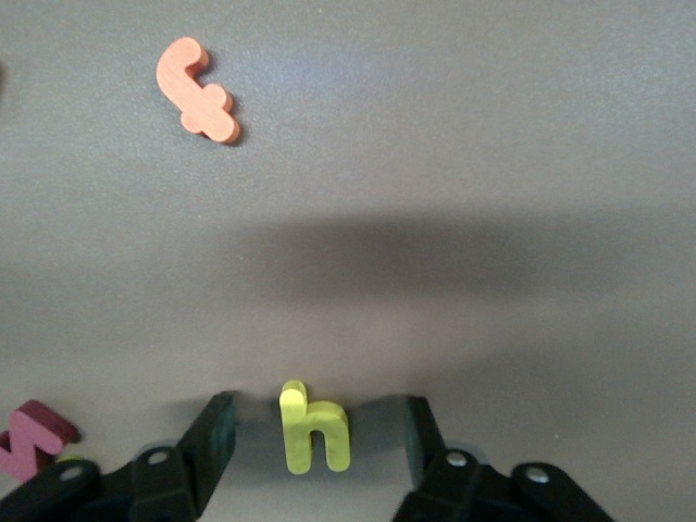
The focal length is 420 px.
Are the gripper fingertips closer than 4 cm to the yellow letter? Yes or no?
Yes.
